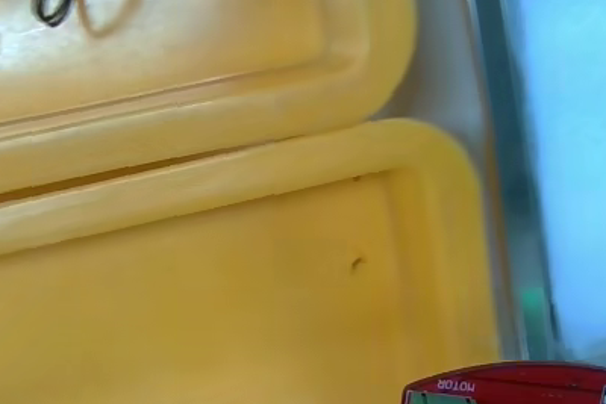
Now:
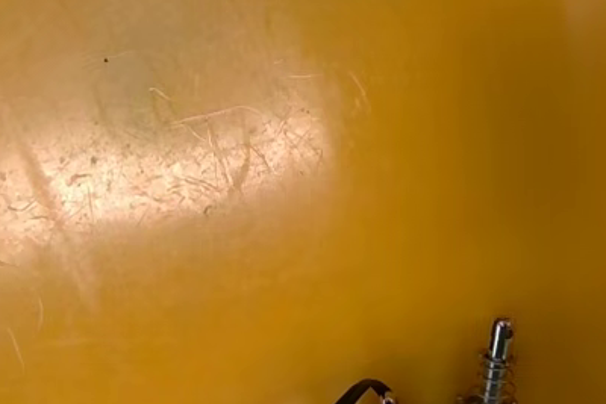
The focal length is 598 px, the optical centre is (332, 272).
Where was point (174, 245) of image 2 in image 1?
out of view
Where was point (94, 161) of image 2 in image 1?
out of view
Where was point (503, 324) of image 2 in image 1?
out of view
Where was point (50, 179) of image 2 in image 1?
out of view
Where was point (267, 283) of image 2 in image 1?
out of view
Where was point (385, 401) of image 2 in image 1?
out of view
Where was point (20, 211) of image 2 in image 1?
out of view
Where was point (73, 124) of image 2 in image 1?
out of view
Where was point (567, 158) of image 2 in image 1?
out of view
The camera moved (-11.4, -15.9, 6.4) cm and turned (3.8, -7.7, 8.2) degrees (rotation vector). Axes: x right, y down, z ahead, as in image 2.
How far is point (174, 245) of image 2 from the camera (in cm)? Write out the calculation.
Match in image 1: out of view, so can't triangulate
Estimated depth ~ 14.7 cm
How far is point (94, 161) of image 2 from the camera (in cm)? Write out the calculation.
Match in image 1: out of view, so can't triangulate
Estimated depth ~ 14.2 cm
